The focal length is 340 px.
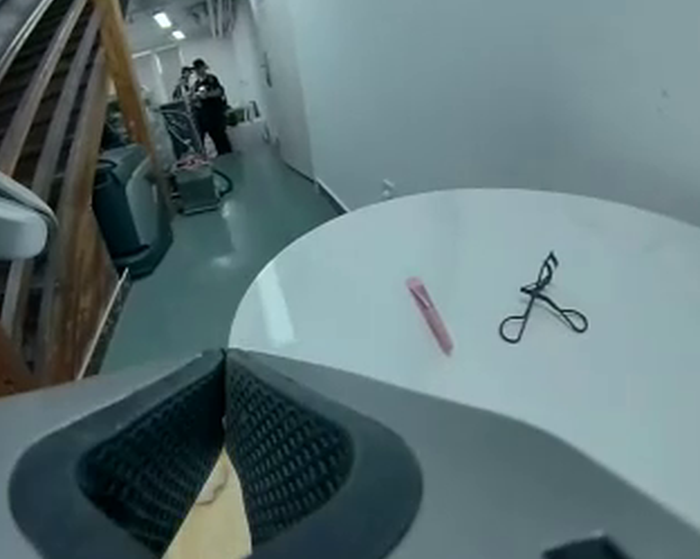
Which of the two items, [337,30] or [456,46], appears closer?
[456,46]

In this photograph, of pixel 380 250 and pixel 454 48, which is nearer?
pixel 380 250

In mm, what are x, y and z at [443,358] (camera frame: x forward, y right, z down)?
(318, 82, 69)

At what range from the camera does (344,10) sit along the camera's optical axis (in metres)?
1.181

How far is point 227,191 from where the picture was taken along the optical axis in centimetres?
276.5

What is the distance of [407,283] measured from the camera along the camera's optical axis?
0.402 meters

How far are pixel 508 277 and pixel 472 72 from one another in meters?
0.617

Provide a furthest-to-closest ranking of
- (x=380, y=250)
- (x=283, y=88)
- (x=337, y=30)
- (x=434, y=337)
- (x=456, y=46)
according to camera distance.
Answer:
(x=283, y=88) → (x=337, y=30) → (x=456, y=46) → (x=380, y=250) → (x=434, y=337)

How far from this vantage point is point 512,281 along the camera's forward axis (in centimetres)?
38.7

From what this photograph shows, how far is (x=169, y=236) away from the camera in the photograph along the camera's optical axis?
6.623 feet

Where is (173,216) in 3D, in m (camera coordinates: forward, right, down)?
(2.386, -1.361, -0.457)

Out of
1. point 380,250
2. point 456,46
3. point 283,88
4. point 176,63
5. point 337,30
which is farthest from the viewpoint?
point 176,63

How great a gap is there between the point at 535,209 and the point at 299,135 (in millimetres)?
2418

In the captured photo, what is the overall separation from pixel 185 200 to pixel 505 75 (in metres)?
2.320

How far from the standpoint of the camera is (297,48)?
1.935m

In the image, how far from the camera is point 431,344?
0.331m

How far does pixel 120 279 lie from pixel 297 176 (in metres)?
1.864

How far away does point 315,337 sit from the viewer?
34.4 centimetres

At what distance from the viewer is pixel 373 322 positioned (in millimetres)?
358

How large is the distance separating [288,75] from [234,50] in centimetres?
196.7

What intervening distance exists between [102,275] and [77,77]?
3.200 feet

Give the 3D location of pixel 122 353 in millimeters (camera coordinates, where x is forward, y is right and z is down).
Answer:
(1276, -945, 375)

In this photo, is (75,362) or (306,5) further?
(306,5)
